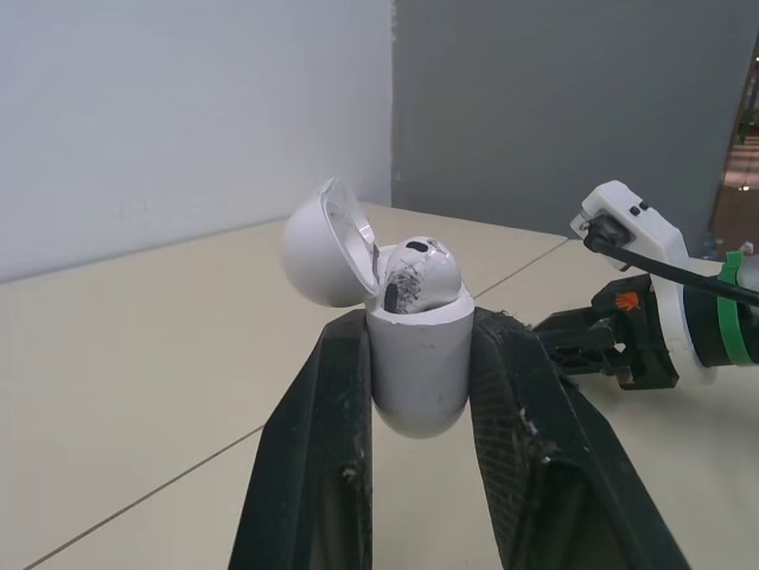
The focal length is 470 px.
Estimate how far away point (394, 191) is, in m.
0.924
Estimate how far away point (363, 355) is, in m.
0.074
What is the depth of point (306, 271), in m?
0.080
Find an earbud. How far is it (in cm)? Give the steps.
Pixel: (422, 276)
Endpoints: (422, 236), (422, 311)
Size in pixels = 311 − 236 = 75 px
True size ≈ 1.3 cm
Distance from the camera = focal length × true size / size in pixels = 470 × 1.3 / 75 = 8.1 cm
